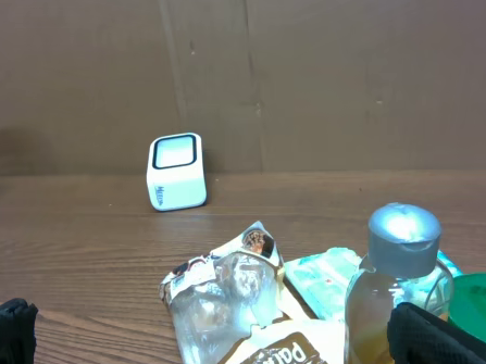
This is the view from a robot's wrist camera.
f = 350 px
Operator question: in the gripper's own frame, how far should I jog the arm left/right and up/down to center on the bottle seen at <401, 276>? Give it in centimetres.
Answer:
right: 8.6 centimetres / down: 3.7 centimetres
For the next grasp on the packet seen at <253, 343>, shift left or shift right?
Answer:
right
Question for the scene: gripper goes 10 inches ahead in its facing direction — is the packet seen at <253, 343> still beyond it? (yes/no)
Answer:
no
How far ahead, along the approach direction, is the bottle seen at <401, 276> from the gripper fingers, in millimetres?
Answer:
65 millimetres
